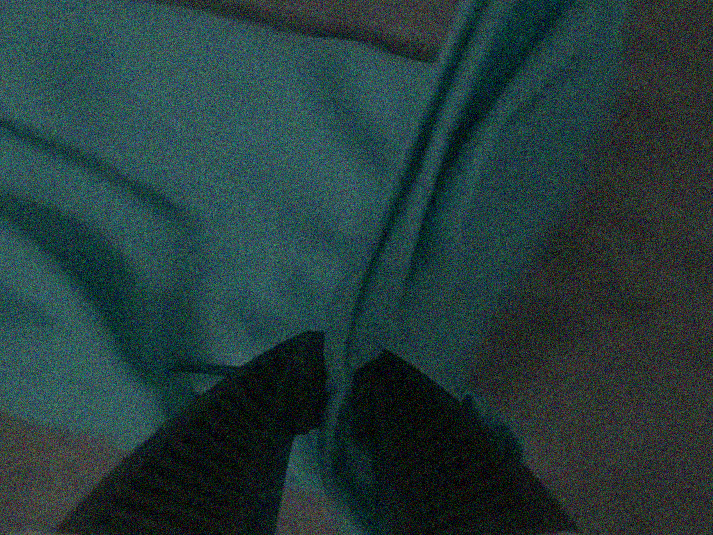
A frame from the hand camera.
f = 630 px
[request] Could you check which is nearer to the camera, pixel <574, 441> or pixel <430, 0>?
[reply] Pixel <430, 0> is closer to the camera.
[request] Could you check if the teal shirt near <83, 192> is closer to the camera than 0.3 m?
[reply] Yes
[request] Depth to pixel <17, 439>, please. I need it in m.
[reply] Roughly 0.215 m from the viewpoint.
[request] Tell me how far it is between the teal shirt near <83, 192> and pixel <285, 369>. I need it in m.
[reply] It comes to 0.096 m.
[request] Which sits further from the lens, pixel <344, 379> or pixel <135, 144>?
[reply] Pixel <135, 144> is further.
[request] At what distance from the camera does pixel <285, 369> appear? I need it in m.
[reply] I'd estimate 0.121 m.
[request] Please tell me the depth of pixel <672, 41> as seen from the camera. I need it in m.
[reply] About 0.172 m.
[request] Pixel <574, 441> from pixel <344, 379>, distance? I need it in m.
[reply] Estimated: 0.112 m.
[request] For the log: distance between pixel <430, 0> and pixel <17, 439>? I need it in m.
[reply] My estimate is 0.189 m.
